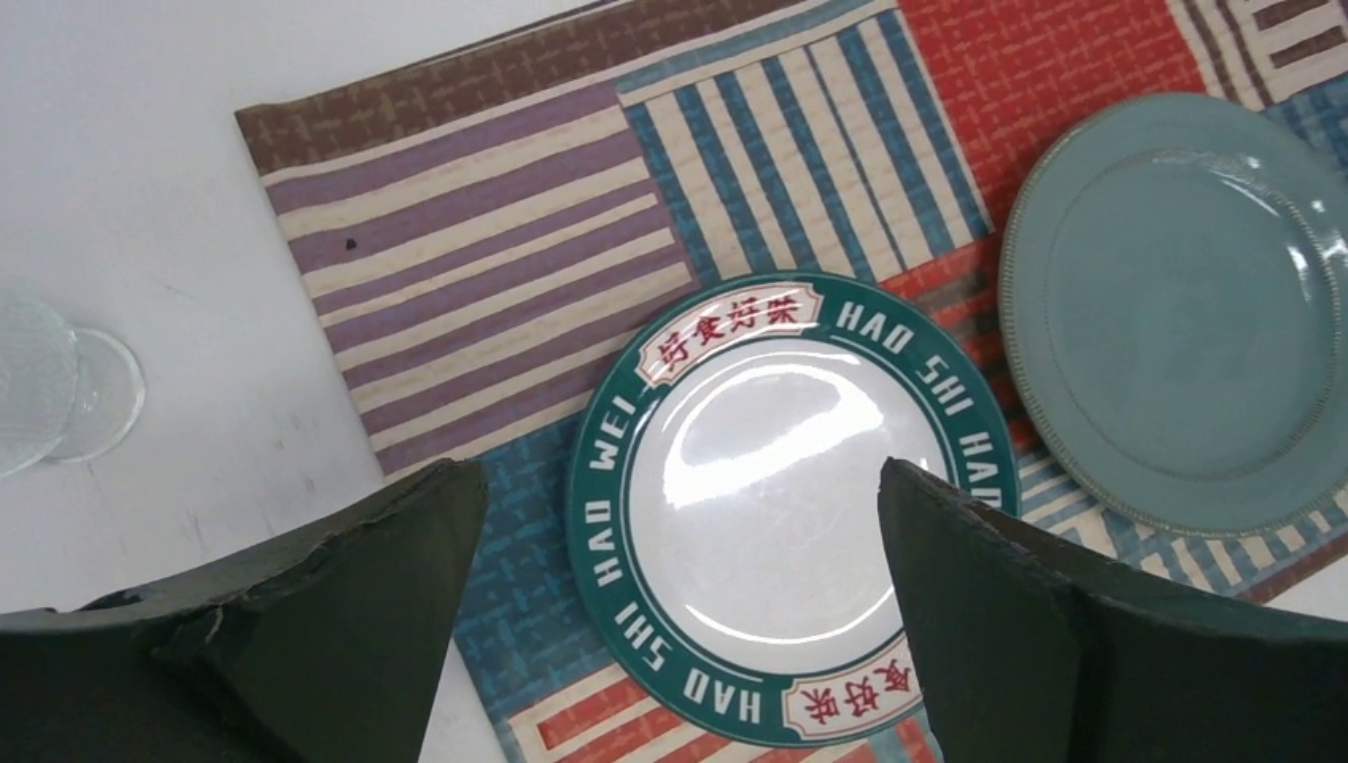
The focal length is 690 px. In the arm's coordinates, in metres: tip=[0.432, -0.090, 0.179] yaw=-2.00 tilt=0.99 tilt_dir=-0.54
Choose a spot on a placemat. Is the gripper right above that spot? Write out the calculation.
Placemat: pixel (657, 147)
Where the gripper would land: (624, 468)
Error right in the image ≈ 0.015 m
Error up in the image ≈ 0.149 m
Image right, in the arm's axes = (cos(yaw), sin(yaw)) = (cos(-2.00), sin(-2.00)) = (-0.416, -0.909)
Image up, in the arm's axes = (-sin(yaw), cos(yaw)) = (0.909, -0.416)
Move = error right × image right + error up × image up = 0.015 × (-0.416, -0.909) + 0.149 × (0.909, -0.416) = (0.129, -0.076) m
New position = tip + move = (0.432, -0.090) + (0.129, -0.076) = (0.561, -0.166) m
Distance to move = √(0.129² + (-0.076)²) = 0.150 m
Lined up (within 0.02 m)? 0.150 ≥ 0.02, so no
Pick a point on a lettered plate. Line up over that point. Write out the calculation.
Lettered plate: pixel (794, 380)
Where the gripper would land: (624, 468)
Error right in the image ≈ 0.077 m
Error up in the image ≈ 0.039 m
Image right, in the arm's axes = (cos(yaw), sin(yaw)) = (cos(-2.00), sin(-2.00)) = (-0.416, -0.909)
Image up, in the arm's axes = (-sin(yaw), cos(yaw)) = (0.909, -0.416)
Move = error right × image right + error up × image up = 0.077 × (-0.416, -0.909) + 0.039 × (0.909, -0.416) = (0.003, -0.086) m
New position = tip + move = (0.432, -0.090) + (0.003, -0.086) = (0.435, -0.176) m
Distance to move = √(0.003² + (-0.086)²) = 0.086 m
Lined up before moving (within 0.02 m)? 0.086 ≥ 0.02, so no
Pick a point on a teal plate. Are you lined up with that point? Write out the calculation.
Teal plate: pixel (1177, 253)
Where the gripper would land: (624, 468)
Error right in the image ≈ 0.282 m
Error up in the image ≈ 0.108 m
Image right, in the arm's axes = (cos(yaw), sin(yaw)) = (cos(-2.00), sin(-2.00)) = (-0.416, -0.909)
Image up, in the arm's axes = (-sin(yaw), cos(yaw)) = (0.909, -0.416)
Move = error right × image right + error up × image up = 0.282 × (-0.416, -0.909) + 0.108 × (0.909, -0.416) = (-0.019, -0.301) m
New position = tip + move = (0.432, -0.090) + (-0.019, -0.301) = (0.413, -0.391) m
Distance to move = √((-0.019)² + (-0.301)²) = 0.302 m
Lined up (within 0.02 m)? 0.302 ≥ 0.02, so no
